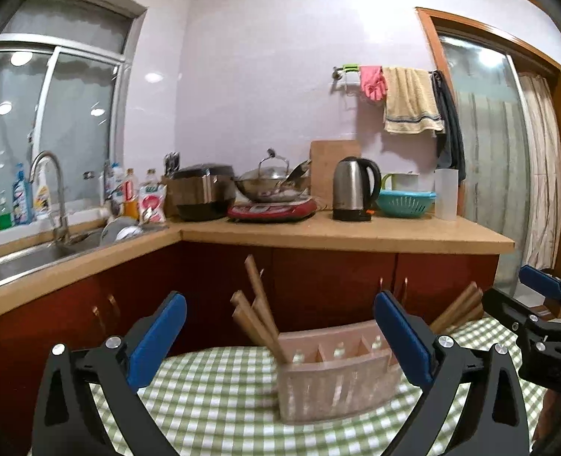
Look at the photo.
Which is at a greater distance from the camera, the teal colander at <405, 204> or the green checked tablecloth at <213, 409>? teal colander
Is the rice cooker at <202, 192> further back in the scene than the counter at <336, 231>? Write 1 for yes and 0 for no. 1
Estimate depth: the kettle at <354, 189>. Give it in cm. 76.9
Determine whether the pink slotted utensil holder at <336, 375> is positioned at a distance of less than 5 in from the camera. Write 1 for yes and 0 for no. 0
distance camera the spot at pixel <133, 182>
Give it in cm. 93.6
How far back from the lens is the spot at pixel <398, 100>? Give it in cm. 86.8
